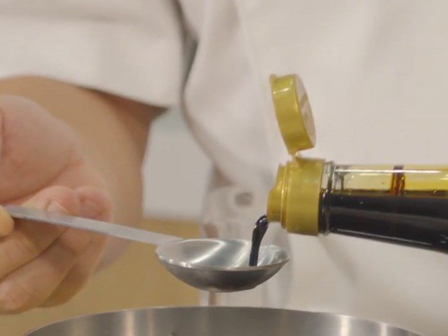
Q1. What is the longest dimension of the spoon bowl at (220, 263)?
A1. Around 49 millimetres long.

